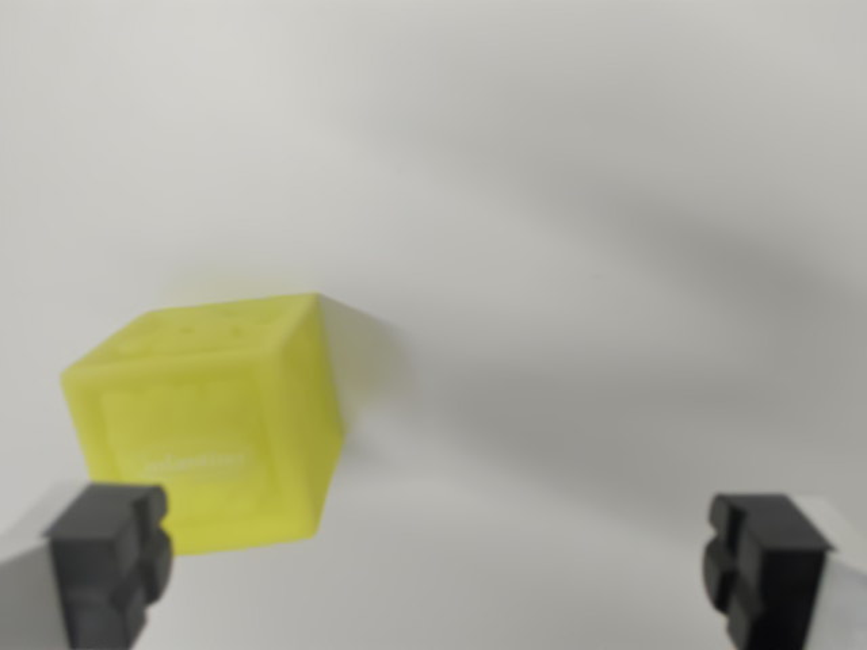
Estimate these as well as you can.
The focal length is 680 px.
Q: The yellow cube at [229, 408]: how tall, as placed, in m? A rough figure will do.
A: about 0.05 m
